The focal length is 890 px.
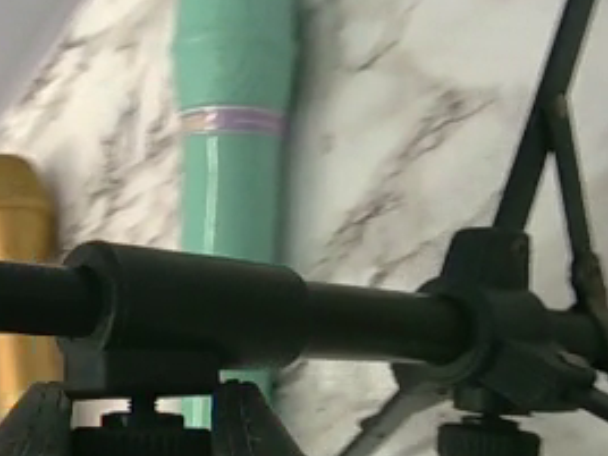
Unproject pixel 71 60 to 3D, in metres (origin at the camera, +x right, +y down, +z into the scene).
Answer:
(-0.122, -0.088, 0.460)

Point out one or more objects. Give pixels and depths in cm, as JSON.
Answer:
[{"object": "small knob", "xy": [141, 454], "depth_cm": 12.5}, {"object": "tripod stand", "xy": [522, 332], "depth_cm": 18.1}]

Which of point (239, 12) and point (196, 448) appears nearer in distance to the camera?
point (196, 448)

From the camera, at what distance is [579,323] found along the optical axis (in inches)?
7.94

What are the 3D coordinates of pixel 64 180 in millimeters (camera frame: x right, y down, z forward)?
(-124, -25, 451)

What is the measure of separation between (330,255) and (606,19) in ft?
0.372

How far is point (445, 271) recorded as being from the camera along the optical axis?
19.3 cm

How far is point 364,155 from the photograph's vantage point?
1.005ft

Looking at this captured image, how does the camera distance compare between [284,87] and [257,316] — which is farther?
[284,87]

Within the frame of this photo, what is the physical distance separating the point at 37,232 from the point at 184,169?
14.2cm

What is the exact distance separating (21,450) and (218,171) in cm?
21.2

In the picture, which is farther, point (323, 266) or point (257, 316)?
point (323, 266)

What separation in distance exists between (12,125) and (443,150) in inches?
12.08

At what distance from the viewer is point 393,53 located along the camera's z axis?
0.302 m

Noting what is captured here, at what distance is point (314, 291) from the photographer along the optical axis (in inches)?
5.84

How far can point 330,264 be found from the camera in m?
0.311

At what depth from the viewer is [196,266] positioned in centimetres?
13.2

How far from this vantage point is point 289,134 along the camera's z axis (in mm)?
334
